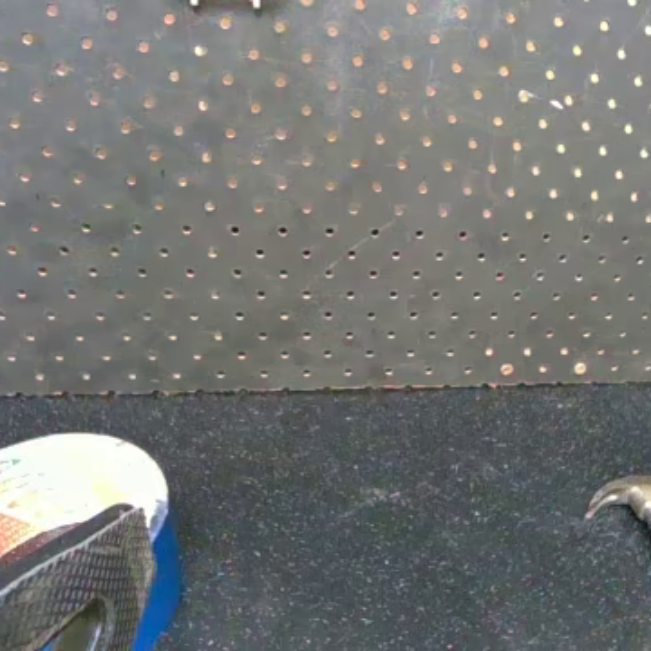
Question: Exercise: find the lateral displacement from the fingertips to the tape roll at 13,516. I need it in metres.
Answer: 0.172 m left.

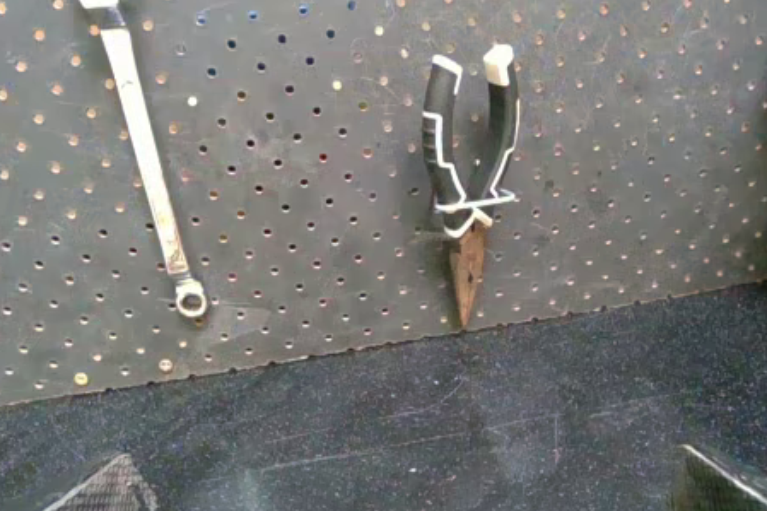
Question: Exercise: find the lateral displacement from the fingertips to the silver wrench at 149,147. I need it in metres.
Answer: 0.141 m left.

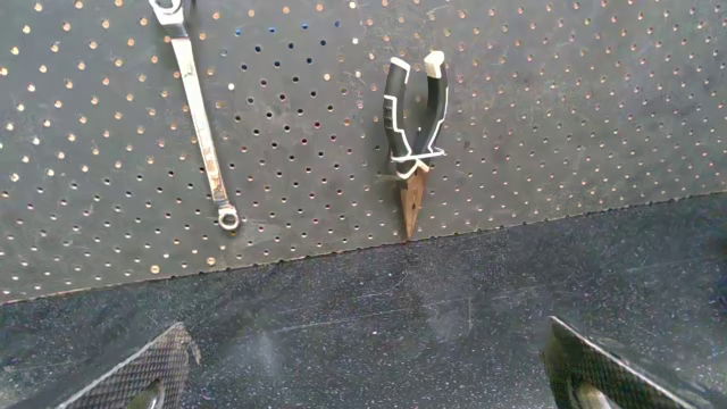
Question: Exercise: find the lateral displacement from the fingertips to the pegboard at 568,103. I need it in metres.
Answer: 0.182 m right.

